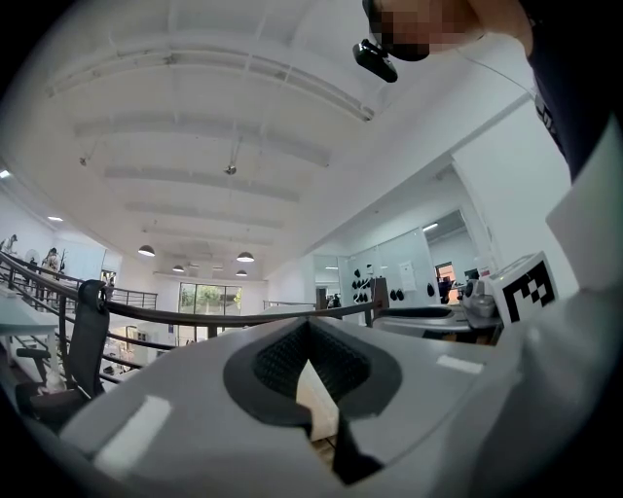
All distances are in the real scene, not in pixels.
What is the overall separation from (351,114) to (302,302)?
13.788 ft

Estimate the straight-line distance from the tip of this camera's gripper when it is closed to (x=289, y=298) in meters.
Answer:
4.89

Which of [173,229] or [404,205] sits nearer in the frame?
[404,205]

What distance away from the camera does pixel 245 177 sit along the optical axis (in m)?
3.26

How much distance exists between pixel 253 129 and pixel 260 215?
295.5 cm

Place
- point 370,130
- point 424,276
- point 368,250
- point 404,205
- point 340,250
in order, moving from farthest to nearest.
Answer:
1. point 340,250
2. point 368,250
3. point 404,205
4. point 424,276
5. point 370,130

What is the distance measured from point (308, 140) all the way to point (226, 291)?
7.46 m

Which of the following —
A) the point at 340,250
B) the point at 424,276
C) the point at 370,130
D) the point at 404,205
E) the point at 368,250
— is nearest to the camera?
the point at 370,130

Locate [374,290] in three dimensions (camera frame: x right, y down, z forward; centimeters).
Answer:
(78.7, 52.1, 163.8)

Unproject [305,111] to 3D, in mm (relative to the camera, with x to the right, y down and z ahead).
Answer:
(-58, -2192, 1854)

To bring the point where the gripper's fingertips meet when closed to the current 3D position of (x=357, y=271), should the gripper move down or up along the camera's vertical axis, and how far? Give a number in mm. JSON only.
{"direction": "down", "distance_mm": 743}

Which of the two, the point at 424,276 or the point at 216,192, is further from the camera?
the point at 216,192

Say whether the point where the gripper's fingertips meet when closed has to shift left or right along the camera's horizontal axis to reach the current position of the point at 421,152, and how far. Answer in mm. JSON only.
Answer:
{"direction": "right", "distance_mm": 1160}

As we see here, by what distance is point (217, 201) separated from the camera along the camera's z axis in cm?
387.7

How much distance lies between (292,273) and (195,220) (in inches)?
152.79

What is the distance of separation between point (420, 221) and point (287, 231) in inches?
150.53

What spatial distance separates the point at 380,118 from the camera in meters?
1.59

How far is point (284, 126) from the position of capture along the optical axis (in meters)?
2.11

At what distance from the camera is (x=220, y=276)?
21.804ft

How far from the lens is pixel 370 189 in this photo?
180.4cm

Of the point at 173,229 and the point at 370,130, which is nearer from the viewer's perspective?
the point at 370,130

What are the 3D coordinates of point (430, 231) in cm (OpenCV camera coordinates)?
(486.0, -60.9, 484.2)

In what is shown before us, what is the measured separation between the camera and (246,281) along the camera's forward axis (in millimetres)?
7045

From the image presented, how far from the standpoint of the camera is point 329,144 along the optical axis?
2.52 meters

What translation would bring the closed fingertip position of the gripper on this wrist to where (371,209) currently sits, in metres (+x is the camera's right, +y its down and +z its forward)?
(0.871, -0.584, 1.824)

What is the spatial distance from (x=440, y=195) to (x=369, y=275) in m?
2.78

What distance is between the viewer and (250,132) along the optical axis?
6.999 ft
